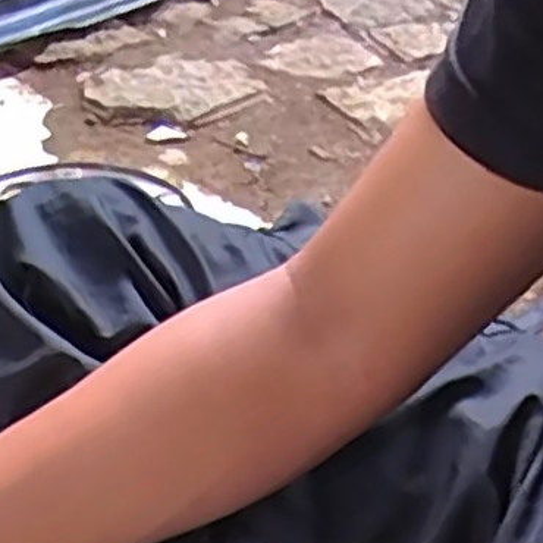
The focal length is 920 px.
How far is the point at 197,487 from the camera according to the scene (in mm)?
394

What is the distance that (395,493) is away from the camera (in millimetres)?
460

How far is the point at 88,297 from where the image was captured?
49.6 centimetres

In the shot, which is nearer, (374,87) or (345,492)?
(345,492)

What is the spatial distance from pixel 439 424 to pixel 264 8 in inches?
43.03

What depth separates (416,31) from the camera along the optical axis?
55.20 inches

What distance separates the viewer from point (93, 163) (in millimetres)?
1060

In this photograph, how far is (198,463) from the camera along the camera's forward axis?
39.1 centimetres

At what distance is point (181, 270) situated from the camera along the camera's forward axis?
50.9cm

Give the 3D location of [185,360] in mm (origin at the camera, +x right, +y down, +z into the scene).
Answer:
(-37, 39, 395)

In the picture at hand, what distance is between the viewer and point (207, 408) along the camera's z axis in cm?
38.8

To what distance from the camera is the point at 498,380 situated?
1.591 ft

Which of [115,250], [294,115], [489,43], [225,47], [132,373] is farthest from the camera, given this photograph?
[225,47]

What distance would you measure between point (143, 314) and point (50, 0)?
1055 millimetres

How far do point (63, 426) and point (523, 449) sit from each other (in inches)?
8.99

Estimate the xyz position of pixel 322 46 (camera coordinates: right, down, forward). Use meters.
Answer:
(0.067, -0.309, 1.333)

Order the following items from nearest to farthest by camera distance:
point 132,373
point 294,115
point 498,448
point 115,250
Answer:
1. point 132,373
2. point 498,448
3. point 115,250
4. point 294,115

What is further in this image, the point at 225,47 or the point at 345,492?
the point at 225,47

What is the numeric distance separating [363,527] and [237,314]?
0.136 meters

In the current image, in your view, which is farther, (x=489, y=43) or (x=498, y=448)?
(x=498, y=448)

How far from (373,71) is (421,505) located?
2.984 ft

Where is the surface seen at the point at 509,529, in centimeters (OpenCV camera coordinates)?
(11.3, 12.3, 44.0)

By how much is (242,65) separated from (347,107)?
0.169 m
